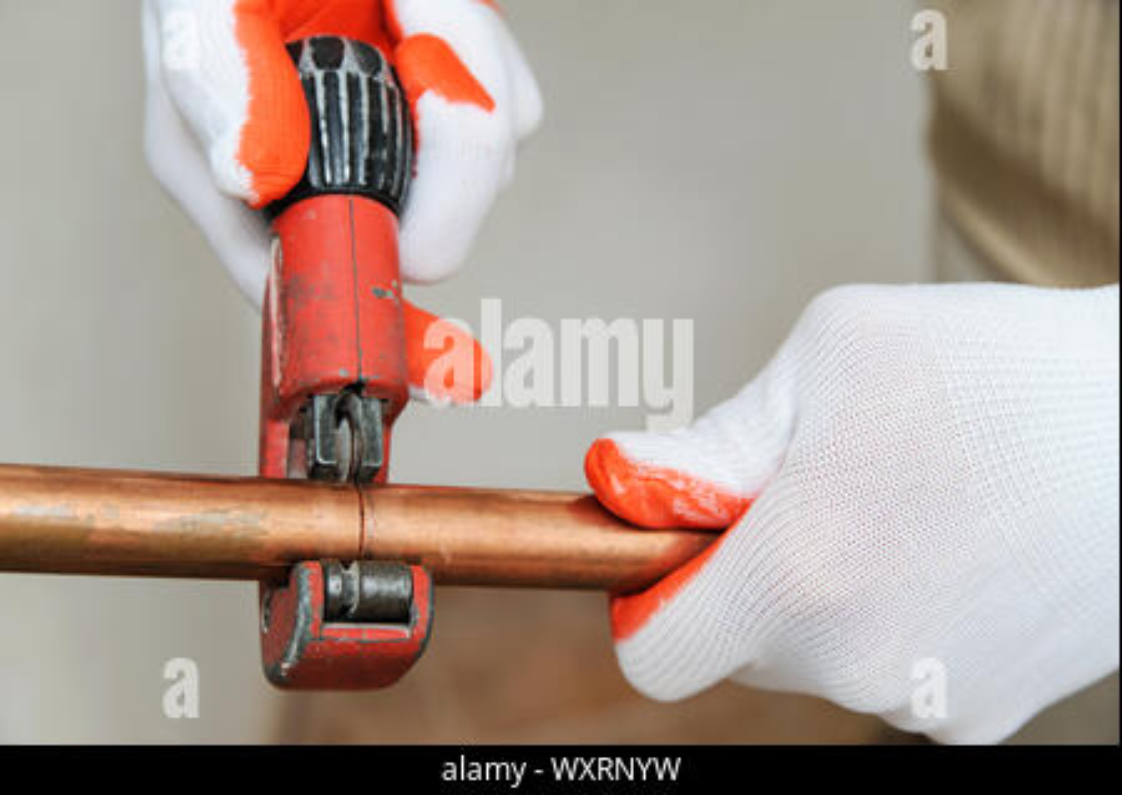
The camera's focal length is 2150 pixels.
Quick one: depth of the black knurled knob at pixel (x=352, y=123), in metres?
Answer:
0.48 metres
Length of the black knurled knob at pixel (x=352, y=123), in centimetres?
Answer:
4 centimetres
